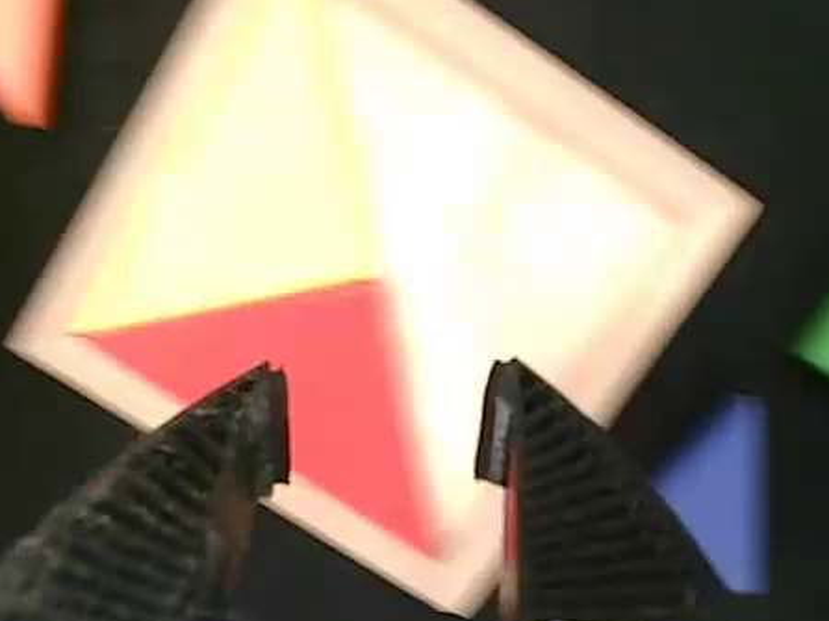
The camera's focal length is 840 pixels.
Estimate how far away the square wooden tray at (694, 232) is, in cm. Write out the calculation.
Actual size ~ 13.7 cm
Edges: (137, 104), (622, 405)
Apparent size = sqrt((622 - 137)**2 + (405 - 104)**2) = 571 px
Distance = focal length * actual size / apparent size = 840 * 13.7 / 571 = 20.2 cm
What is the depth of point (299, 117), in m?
0.192
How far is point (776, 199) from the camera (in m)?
0.199
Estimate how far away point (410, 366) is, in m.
0.204
